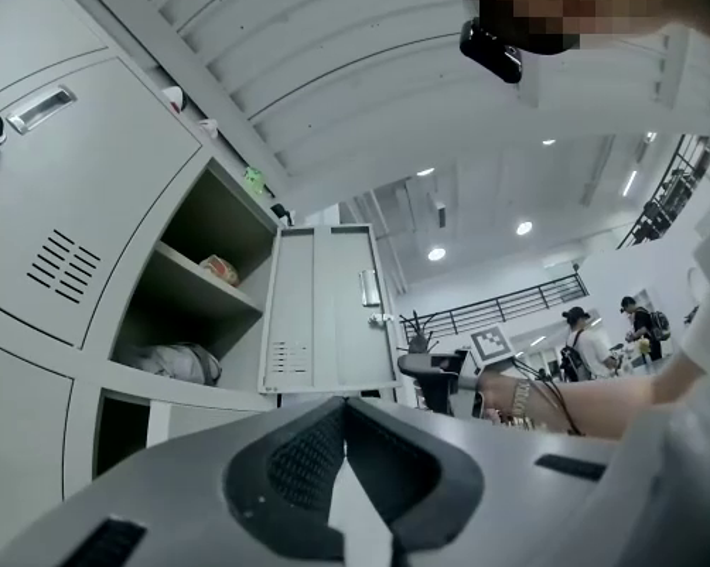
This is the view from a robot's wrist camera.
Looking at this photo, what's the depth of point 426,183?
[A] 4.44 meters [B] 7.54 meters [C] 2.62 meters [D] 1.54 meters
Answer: A
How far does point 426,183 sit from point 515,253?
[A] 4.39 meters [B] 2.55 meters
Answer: A
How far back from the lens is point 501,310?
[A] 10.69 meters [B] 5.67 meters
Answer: B
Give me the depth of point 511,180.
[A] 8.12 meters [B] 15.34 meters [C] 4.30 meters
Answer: C
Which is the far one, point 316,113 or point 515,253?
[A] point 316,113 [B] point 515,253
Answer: B
